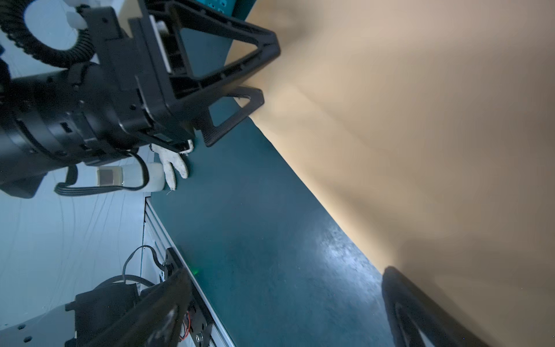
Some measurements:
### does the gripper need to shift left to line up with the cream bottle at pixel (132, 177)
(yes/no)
Yes.

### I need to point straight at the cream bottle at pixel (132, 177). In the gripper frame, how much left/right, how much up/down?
Left by 31.2cm, down by 10.9cm.

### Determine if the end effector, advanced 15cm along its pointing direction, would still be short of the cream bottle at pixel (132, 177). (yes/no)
Yes.

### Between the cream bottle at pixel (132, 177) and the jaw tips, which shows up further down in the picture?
The jaw tips.

